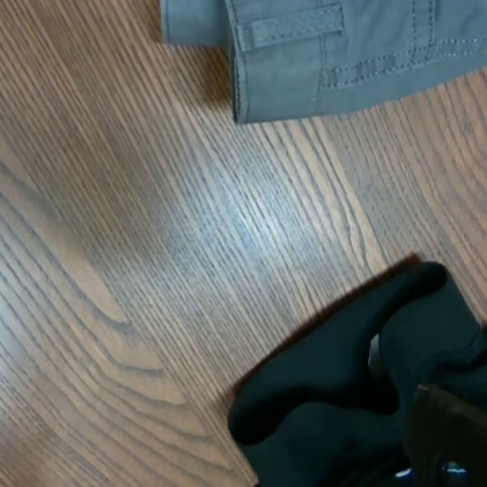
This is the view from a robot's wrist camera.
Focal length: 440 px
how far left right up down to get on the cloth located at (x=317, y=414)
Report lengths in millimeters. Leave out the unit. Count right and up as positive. 75, -150
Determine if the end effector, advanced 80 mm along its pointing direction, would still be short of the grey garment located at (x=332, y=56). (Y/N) Y
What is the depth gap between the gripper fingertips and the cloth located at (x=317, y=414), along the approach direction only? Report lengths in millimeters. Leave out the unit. 134
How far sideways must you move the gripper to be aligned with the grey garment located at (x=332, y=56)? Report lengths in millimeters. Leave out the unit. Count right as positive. 57
